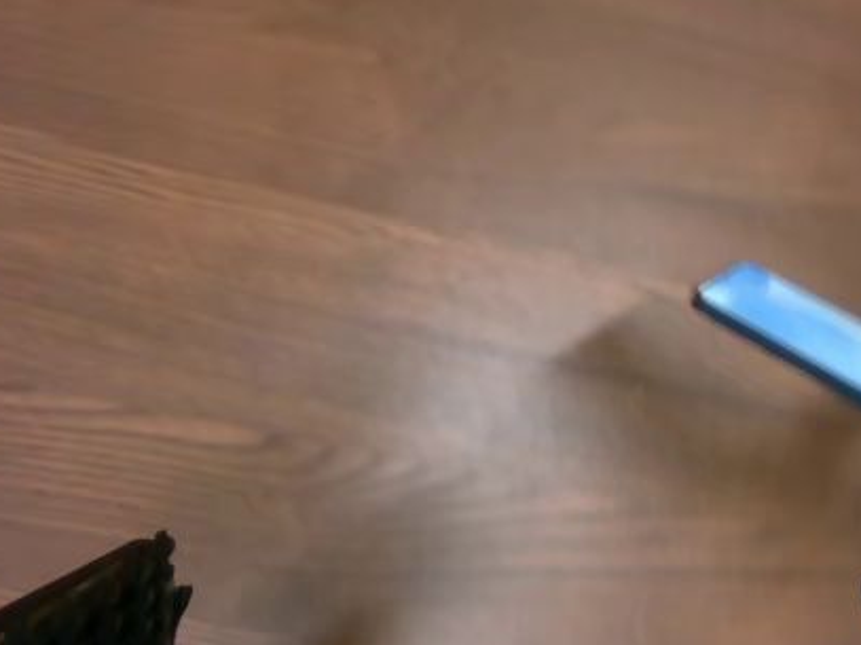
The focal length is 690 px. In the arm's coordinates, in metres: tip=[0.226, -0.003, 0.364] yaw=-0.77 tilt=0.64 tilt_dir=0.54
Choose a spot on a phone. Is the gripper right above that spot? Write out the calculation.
Phone: pixel (857, 358)
Spot straight below the gripper: (405, 473)
Error right in the picture ≈ 0.203 m
Error up in the picture ≈ 0.062 m
Picture right, in the arm's axes = (cos(yaw), sin(yaw)) = (cos(-0.77), sin(-0.77)) = (0.718, -0.696)
Picture up, in the arm's axes = (-sin(yaw), cos(yaw)) = (0.696, 0.718)
Move = error right × picture right + error up × picture up = 0.203 × (0.718, -0.696) + 0.062 × (0.696, 0.718) = (0.189, -0.097) m
Goal = tip + move = (0.226, -0.003) + (0.189, -0.097) = (0.415, -0.100) m
Length of the move = √(0.189² + (-0.097)²) = 0.212 m
Lined up (within 0.02 m)? 0.212 ≥ 0.02, so no
